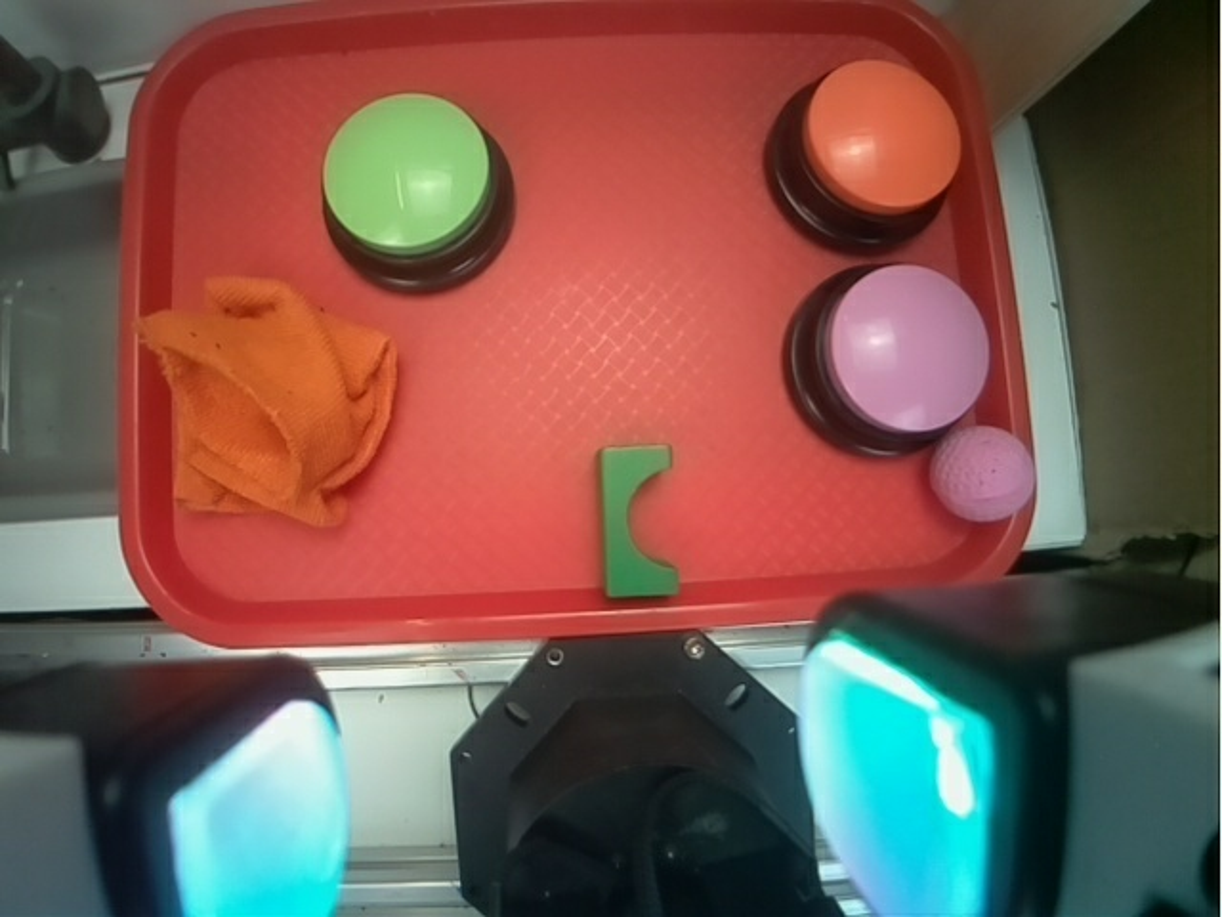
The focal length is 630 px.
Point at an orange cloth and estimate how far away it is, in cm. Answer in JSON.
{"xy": [270, 402], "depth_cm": 22.2}
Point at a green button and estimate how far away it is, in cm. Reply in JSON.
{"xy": [411, 176], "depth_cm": 25.6}
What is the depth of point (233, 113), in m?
0.293
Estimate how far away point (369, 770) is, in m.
0.279
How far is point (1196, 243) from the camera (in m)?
0.226
